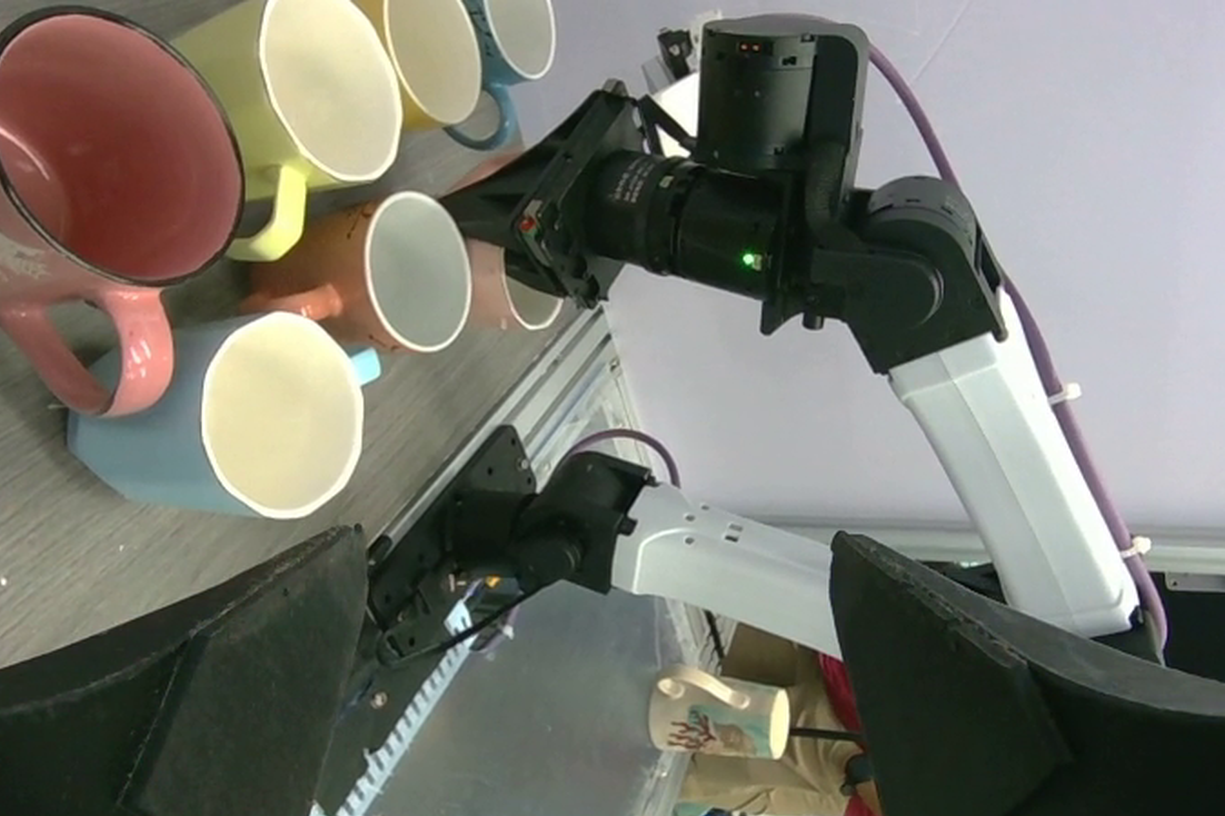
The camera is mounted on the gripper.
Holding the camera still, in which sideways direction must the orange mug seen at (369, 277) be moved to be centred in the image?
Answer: right
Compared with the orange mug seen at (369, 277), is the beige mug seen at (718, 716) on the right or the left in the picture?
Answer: right
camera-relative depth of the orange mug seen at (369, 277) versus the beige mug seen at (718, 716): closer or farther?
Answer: closer
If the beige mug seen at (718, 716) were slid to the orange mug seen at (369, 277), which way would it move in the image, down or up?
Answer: up
